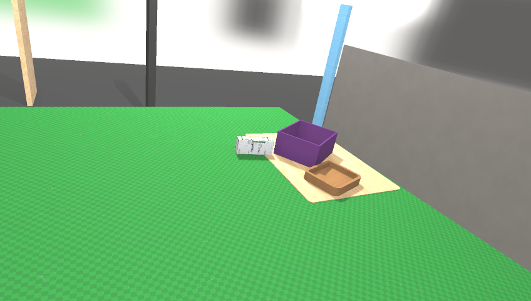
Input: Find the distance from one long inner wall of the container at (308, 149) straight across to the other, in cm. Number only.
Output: 14
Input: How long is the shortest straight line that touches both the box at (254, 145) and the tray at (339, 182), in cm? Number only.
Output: 15
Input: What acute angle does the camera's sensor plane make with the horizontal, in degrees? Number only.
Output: 66
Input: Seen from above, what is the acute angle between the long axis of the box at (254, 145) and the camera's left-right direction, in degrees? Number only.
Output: 15
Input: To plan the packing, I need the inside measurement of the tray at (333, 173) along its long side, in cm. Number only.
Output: 12
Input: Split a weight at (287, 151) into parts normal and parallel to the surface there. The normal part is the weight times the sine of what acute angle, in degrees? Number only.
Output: 0
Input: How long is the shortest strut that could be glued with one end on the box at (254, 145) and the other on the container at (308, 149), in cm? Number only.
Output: 1
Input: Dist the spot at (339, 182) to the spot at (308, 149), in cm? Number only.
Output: 14
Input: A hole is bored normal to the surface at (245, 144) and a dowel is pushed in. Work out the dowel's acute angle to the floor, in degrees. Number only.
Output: 0
